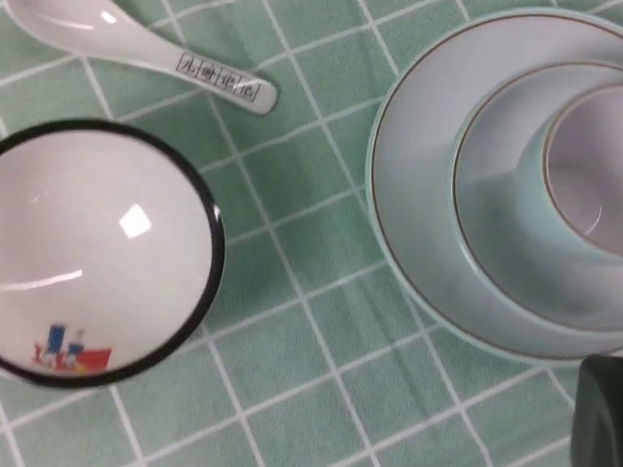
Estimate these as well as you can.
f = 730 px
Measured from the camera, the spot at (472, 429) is 344 mm away.
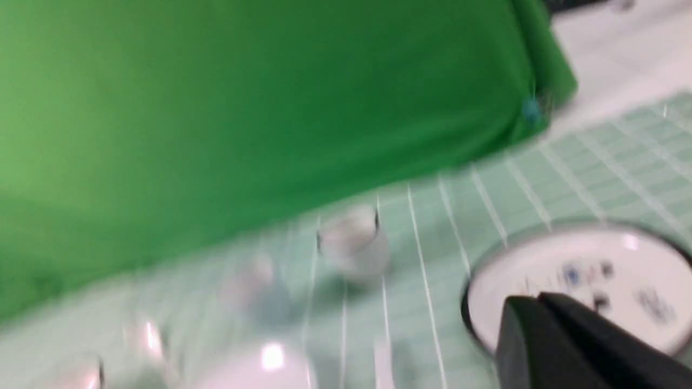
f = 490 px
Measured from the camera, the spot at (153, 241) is 777 mm away.
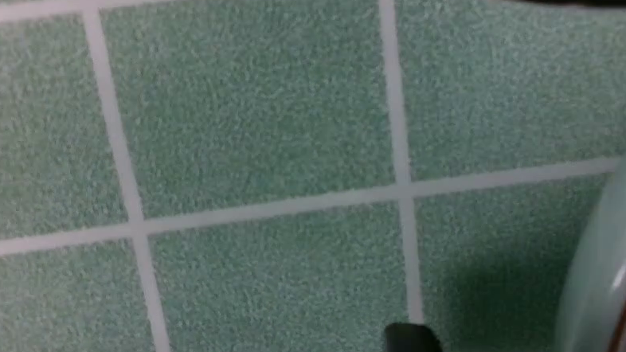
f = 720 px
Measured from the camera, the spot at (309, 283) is 130 mm away.
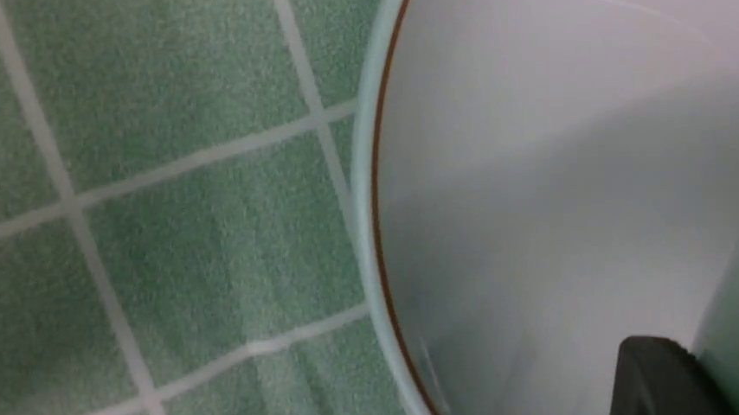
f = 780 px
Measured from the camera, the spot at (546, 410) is 163 mm away.
